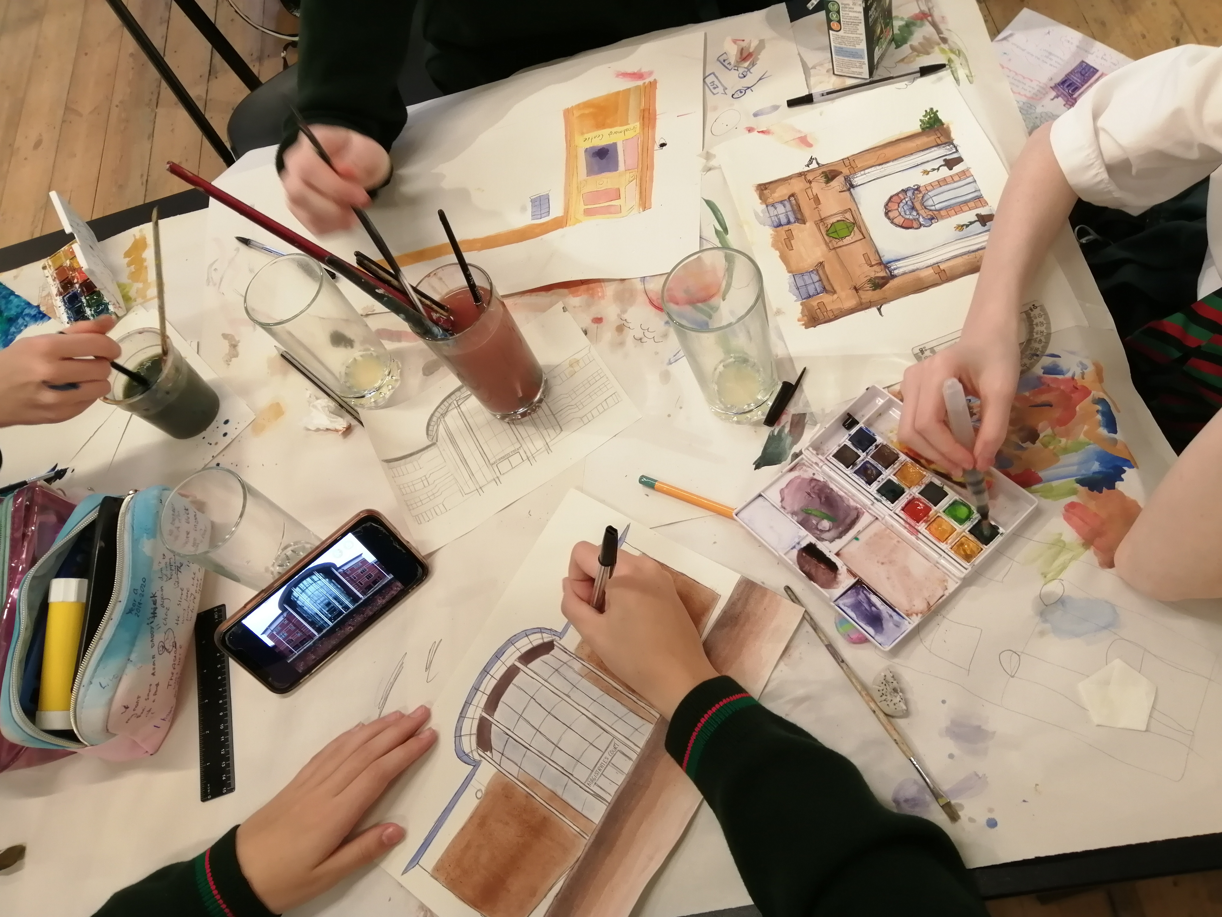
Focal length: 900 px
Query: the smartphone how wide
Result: About 71 mm.
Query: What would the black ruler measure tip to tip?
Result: About 139 mm.
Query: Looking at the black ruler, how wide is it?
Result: About 24 mm.
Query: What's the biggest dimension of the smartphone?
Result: About 154 mm.
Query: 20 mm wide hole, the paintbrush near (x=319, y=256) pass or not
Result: Yes.
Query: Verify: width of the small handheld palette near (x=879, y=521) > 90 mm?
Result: Yes.
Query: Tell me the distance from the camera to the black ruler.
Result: About 675 mm.
